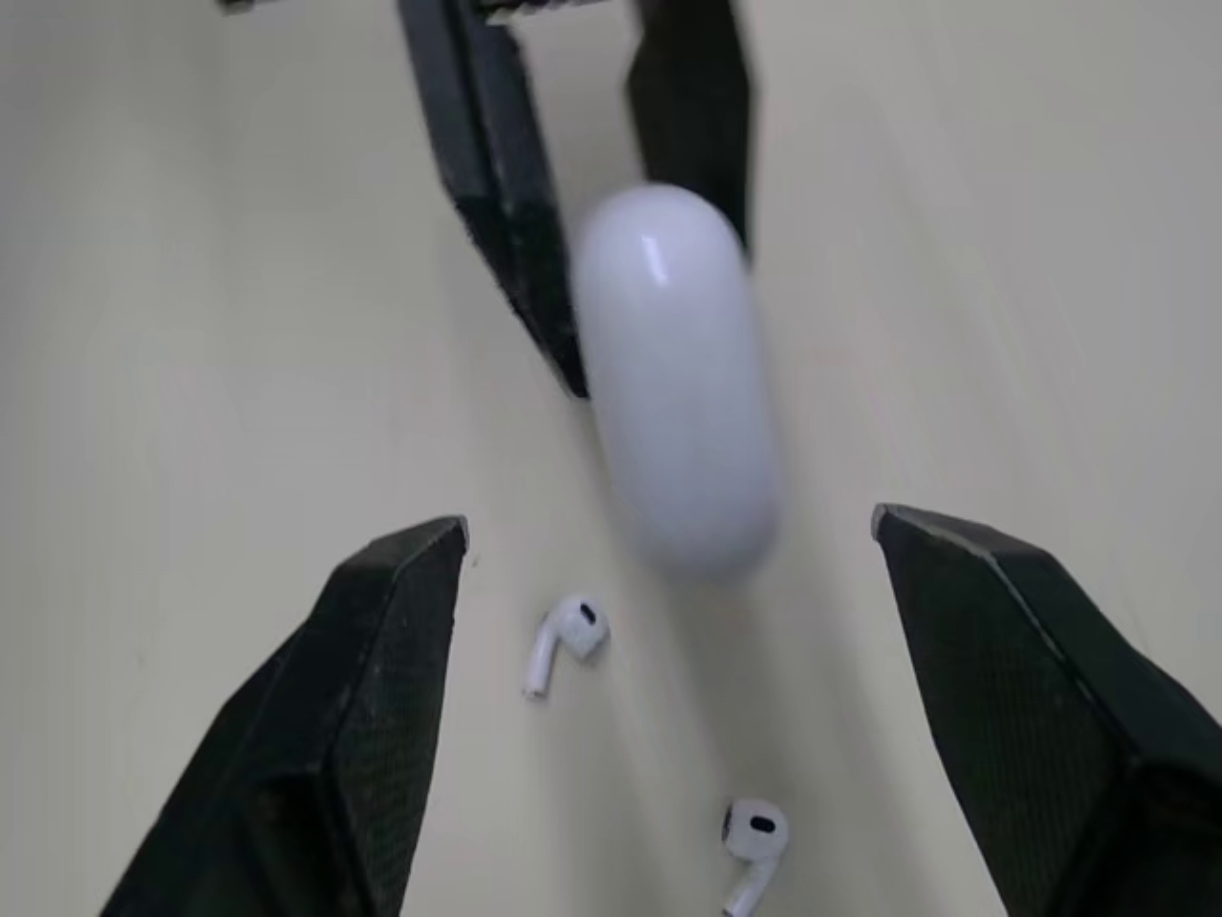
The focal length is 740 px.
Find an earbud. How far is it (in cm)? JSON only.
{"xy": [575, 625], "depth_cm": 18.8}
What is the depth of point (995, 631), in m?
0.073
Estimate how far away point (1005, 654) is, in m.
0.072
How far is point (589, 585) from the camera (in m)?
0.194
